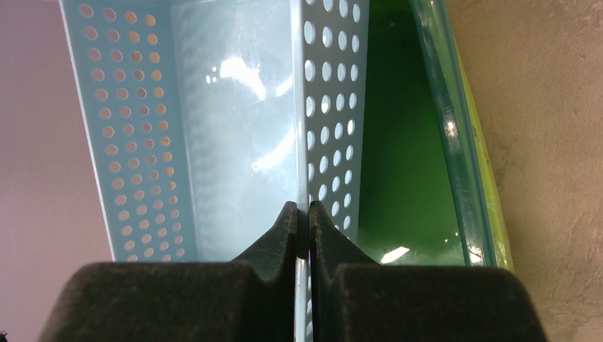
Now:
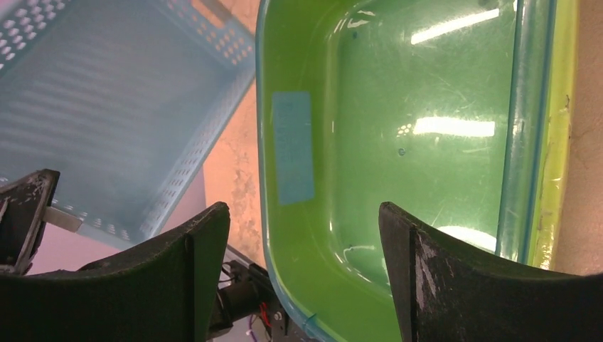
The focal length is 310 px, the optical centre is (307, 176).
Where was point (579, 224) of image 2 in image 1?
[536, 226]
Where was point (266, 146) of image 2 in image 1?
hidden
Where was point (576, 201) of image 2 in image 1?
[526, 206]
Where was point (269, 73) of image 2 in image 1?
hidden
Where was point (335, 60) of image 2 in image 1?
hidden
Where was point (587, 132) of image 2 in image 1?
[513, 142]
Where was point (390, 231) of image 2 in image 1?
on the gripper
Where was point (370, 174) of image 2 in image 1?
hidden
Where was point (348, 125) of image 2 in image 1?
hidden
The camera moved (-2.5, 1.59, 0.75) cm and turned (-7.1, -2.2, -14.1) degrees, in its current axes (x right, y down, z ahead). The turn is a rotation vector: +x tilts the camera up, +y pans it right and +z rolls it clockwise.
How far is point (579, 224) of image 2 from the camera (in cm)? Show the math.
Match in image 1: (536, 226)
Lens distortion: small
Corrected for the turn = (536, 226) rotated by (7.1, 2.2, 14.1) degrees = (534, 244)
Parallax in x = 534 − 579 = -45 px
Pixels from centre = 534 − 307 = 227 px
Depth = (focal length × move right − pixels from centre × move ahead) ÷ parallax = (310 × (-2.5) − 227 × 0.75) ÷ (-45) = (-775 − 170.25) ÷ (-45) = -945.25 ÷ (-45) = 21.0 cm
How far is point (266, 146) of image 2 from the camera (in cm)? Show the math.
Match in image 1: hidden, so can't triangulate
Depth ≈ 33.3 cm
